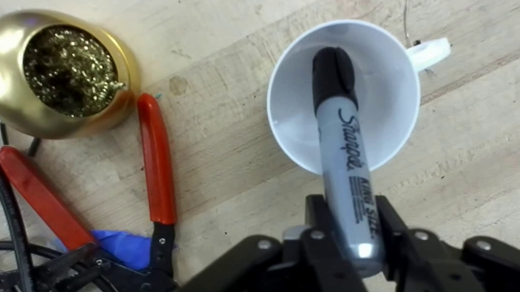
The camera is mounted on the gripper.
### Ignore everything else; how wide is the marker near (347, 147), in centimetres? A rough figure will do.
2 cm

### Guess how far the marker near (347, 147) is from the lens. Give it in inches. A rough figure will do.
7 in

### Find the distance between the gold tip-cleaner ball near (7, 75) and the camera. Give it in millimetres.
172 mm

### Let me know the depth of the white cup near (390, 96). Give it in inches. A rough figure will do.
8 in

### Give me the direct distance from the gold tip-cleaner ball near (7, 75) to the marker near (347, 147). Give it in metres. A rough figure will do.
0.16 m

